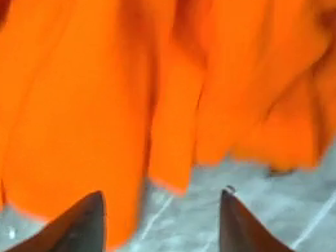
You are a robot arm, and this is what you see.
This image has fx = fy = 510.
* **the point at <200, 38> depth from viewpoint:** 231 millimetres
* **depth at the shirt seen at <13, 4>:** 251 millimetres
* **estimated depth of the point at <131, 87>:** 239 millimetres
